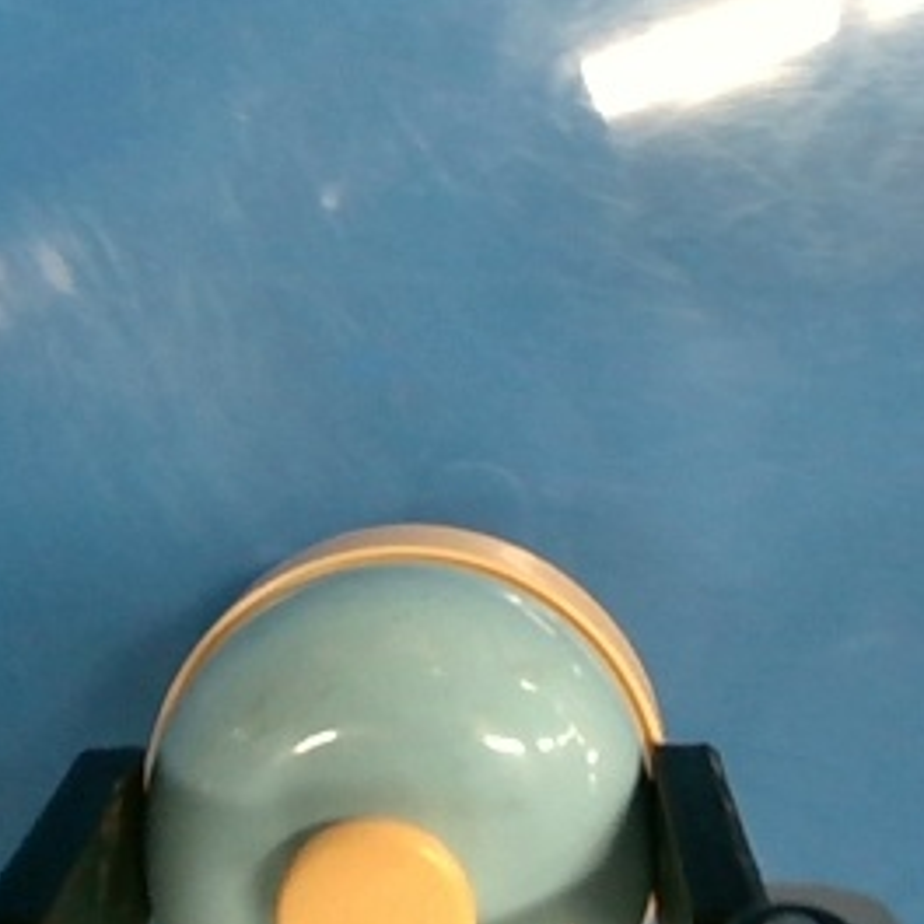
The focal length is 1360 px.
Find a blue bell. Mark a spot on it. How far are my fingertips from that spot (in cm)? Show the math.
Where the fingertips would meet: at (394, 806), depth ~ 16.4 cm
Blue bell: at (397, 859), depth ~ 13.0 cm
Forward = object depth - fingertip depth = 13.0 - 16.4 = -3.4 cm
Right of the fingertips ~ 0.2 cm
Down from the fingertips ~ -0.7 cm
Distance = sqrt(forward**2 + right**2 + down**2) = sqrt((-3.4)**2 + 0.2**2 + (-0.7)**2) = 3.5 cm
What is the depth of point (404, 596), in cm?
14.7
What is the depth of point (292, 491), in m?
0.195
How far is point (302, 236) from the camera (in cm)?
19.5
